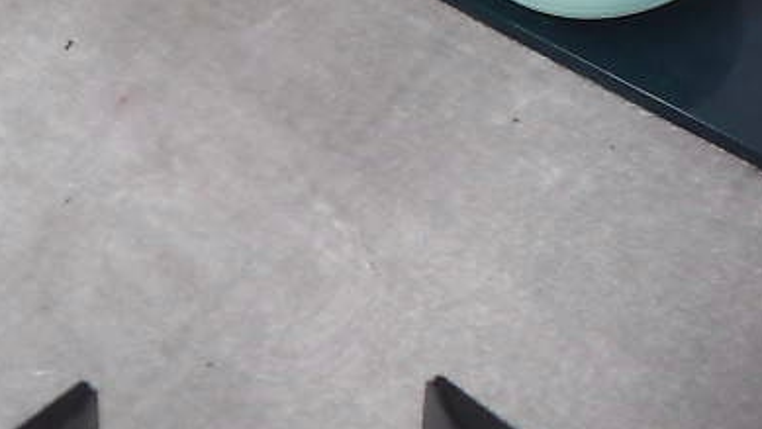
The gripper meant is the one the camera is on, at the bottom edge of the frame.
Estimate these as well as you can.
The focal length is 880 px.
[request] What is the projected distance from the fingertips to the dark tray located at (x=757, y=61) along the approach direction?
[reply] 199 mm
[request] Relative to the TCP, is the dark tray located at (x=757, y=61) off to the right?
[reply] yes
